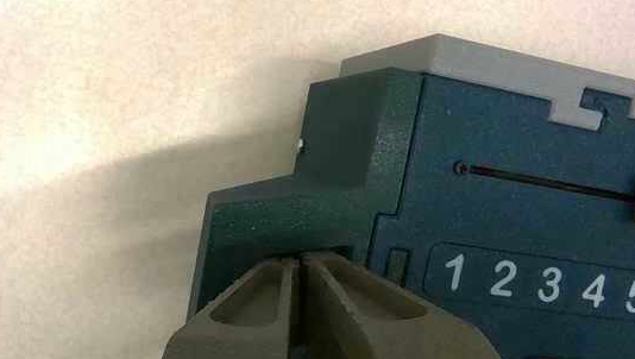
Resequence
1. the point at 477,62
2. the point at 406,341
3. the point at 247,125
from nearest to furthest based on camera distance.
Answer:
the point at 406,341 < the point at 477,62 < the point at 247,125

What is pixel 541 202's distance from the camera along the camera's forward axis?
0.145m

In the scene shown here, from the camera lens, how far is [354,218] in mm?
132

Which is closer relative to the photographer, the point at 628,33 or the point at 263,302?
the point at 263,302

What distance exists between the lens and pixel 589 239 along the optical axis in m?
0.150

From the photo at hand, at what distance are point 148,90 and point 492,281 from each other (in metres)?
0.126

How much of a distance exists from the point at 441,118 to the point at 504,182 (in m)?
0.025

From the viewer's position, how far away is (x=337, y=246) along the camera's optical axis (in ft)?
0.432

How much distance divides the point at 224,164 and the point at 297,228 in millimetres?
68

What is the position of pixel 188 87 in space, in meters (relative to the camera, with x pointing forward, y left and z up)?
(0.181, 0.046, 0.033)

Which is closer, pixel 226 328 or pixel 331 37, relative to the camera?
pixel 226 328

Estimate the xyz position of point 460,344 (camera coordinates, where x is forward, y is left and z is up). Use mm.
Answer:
(81, -22, -25)

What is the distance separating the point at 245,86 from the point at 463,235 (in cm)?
9.4

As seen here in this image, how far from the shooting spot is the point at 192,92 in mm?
181

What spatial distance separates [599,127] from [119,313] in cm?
16.6

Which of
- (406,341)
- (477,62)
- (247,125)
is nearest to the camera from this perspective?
(406,341)

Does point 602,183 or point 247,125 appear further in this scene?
point 247,125

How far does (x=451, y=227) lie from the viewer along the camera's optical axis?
139 mm

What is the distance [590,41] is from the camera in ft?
0.718

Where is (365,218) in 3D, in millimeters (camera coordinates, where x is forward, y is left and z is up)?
(133, -12, -10)

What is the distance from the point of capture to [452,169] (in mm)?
137

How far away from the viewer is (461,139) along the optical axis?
13.7 cm

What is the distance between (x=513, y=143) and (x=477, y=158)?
0.036 ft
